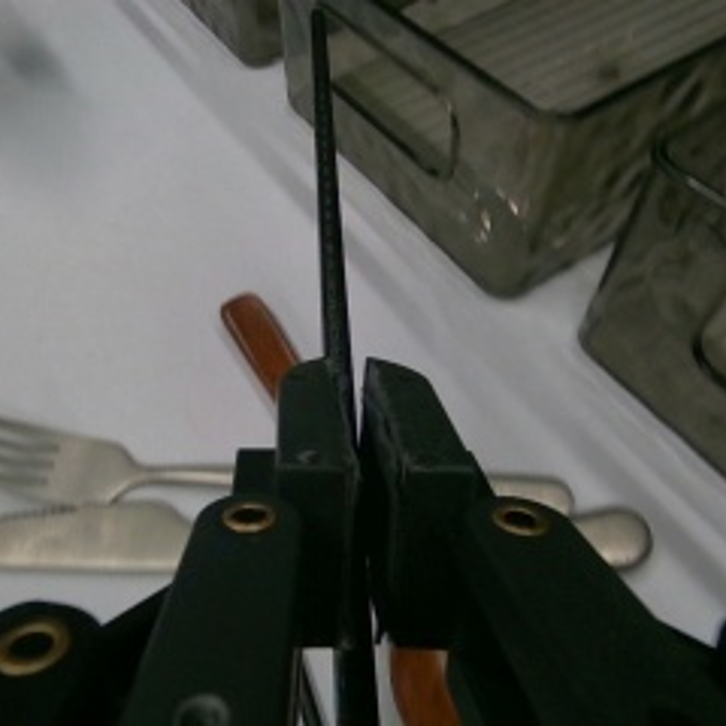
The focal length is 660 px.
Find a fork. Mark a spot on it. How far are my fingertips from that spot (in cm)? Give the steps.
Where the fingertips would meet: at (331, 413), depth ~ 11.2 cm
Fork: at (55, 467), depth ~ 21.0 cm
Forward = object depth - fingertip depth = 21.0 - 11.2 = 9.8 cm
Right of the fingertips ~ -8.0 cm
Down from the fingertips ~ 2.4 cm
Straight-line distance = sqrt(forward**2 + right**2 + down**2) = sqrt(9.8**2 + (-8.0)**2 + 2.4**2) = 12.9 cm
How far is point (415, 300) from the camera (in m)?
0.234
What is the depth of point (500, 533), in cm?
6.8
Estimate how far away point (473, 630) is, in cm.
7.0
